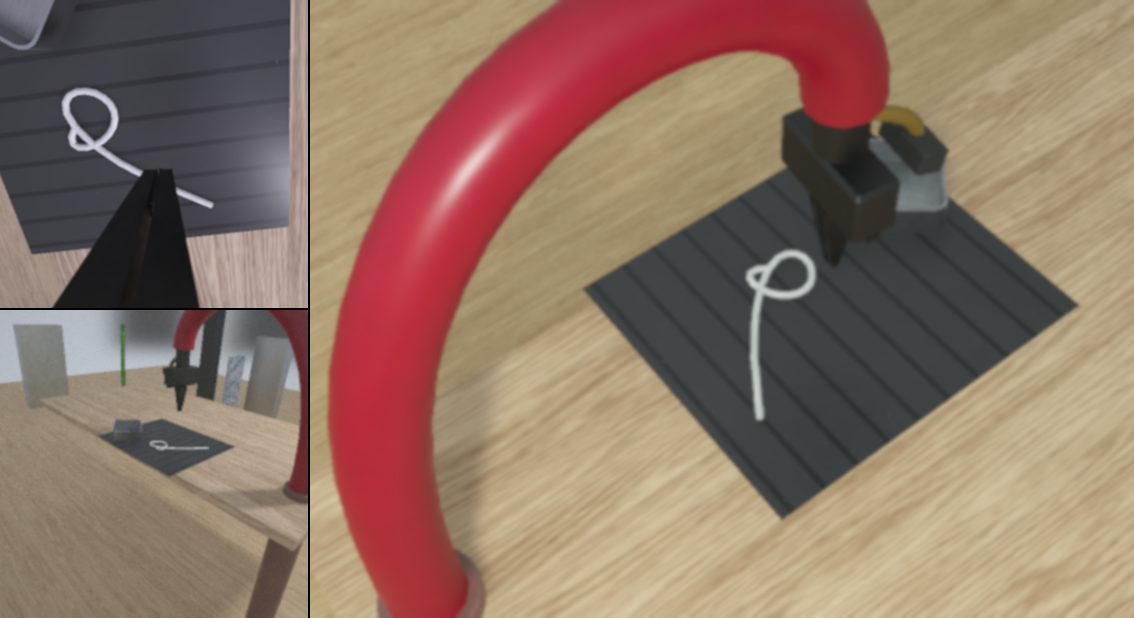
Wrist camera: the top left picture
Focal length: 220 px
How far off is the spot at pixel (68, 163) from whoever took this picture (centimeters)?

26.6 cm.

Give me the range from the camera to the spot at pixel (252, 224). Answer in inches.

11.1 in.

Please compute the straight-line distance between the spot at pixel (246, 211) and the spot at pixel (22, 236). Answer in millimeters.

1341 mm.

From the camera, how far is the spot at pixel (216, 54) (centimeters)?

19.4 cm.

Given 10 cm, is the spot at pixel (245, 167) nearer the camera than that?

Nope.

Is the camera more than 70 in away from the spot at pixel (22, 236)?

Nope.

